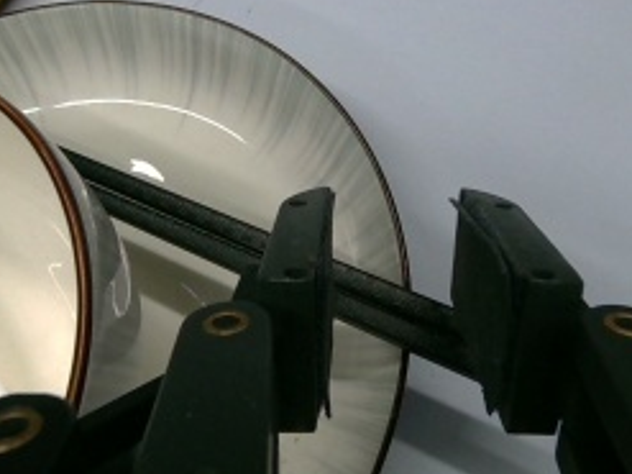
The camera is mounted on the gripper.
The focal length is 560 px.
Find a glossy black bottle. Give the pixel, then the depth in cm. No glossy black bottle in view, so I can't say.
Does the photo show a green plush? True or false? false
